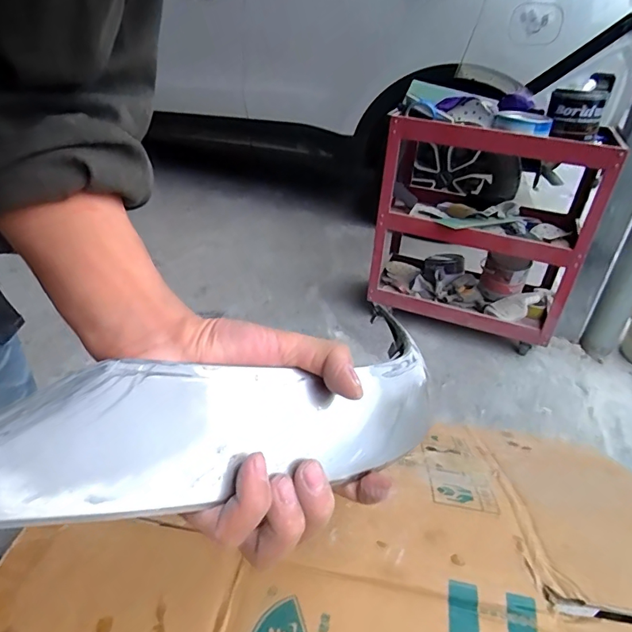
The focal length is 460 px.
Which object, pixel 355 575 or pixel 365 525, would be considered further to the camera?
pixel 365 525

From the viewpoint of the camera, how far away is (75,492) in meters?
0.185

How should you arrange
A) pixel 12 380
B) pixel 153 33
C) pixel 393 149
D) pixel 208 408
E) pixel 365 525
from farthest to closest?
pixel 393 149 > pixel 12 380 > pixel 365 525 > pixel 153 33 > pixel 208 408

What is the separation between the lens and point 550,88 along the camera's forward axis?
56.79 inches

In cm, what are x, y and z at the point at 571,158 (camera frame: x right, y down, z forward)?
(77.6, -47.7, 137.2)

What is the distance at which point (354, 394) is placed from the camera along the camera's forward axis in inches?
9.15

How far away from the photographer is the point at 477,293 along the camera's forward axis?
1.759 m

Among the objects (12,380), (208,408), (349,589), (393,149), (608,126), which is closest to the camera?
(208,408)

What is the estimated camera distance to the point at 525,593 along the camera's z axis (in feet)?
1.114

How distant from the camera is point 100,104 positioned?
0.917 ft

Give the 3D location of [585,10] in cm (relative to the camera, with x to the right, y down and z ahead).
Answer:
(100.2, -113.9, 167.8)

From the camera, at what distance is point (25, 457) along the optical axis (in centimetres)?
18.2

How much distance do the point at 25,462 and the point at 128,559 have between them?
224 millimetres

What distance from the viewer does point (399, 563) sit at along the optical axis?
1.165 feet

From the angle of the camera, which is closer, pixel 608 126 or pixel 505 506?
pixel 505 506

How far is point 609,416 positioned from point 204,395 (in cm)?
160.1

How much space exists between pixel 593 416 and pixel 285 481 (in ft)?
5.103

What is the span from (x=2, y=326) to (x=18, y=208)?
249 mm

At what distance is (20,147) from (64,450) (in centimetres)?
15.8

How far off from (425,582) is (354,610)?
5.8 centimetres

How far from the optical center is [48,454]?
18.4 cm

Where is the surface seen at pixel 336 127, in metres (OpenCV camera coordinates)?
(0.101, -0.934, 2.251)

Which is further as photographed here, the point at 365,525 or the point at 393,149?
the point at 393,149
